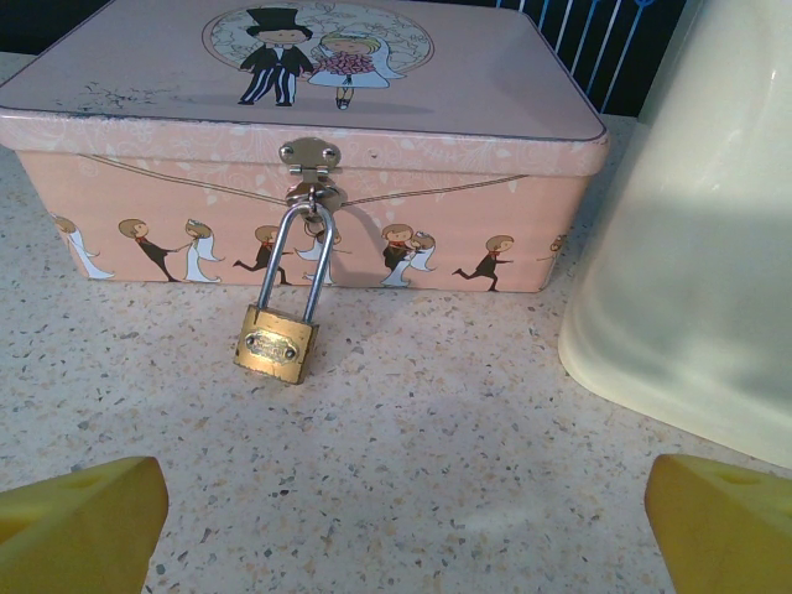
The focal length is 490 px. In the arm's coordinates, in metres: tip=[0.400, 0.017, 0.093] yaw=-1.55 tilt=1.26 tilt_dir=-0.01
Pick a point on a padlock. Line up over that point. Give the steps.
Padlock: pixel (276, 340)
Going straight down, the gripper lands: below the image
Offset right in the image ≈ -0.045 m
Offset up in the image ≈ 0.086 m
Image right, in the arm's axes = (cos(yaw), sin(yaw)) = (cos(-1.55), sin(-1.55)) = (0.021, -1.000)
Image up, in the arm's axes = (-sin(yaw), cos(yaw)) = (1.000, 0.021)
Move = offset right × image right + offset up × image up = -0.045 × (0.021, -1.000) + 0.086 × (1.000, 0.021) = (0.085, 0.047) m
Goal = tip + move = (0.400, 0.017) + (0.085, 0.047) = (0.485, 0.064) m
Distance to move = √(0.085² + 0.047²) = 0.097 m
Lined up before moving (within 0.02 m)? 0.097 ≥ 0.02, so no
